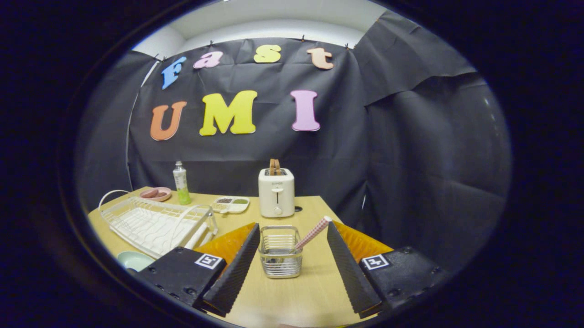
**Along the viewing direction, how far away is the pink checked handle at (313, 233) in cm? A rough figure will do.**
17 centimeters

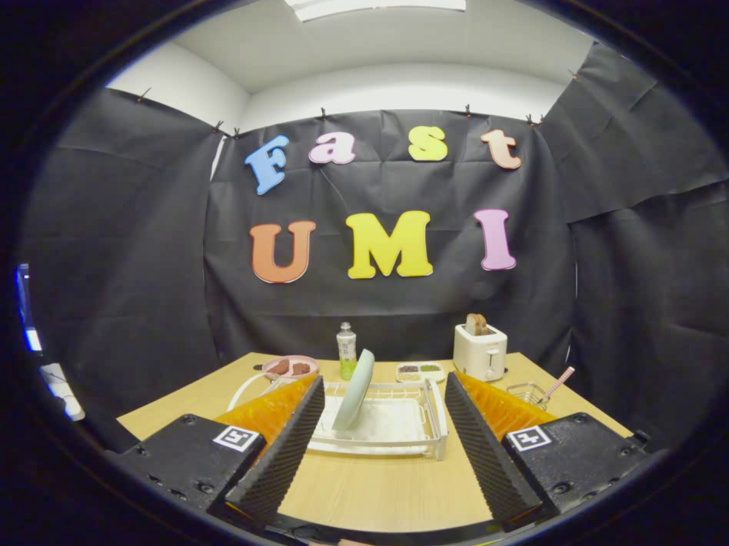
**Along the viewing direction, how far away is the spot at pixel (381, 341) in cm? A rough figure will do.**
100 centimeters

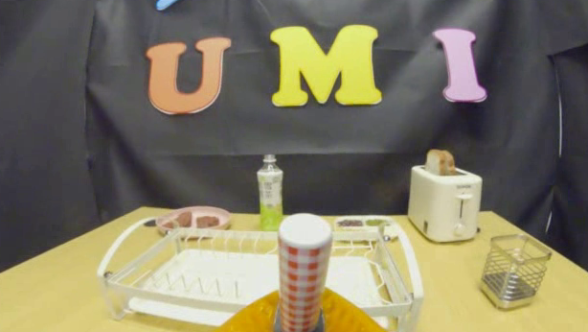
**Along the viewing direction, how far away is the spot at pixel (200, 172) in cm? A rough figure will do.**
99 centimeters

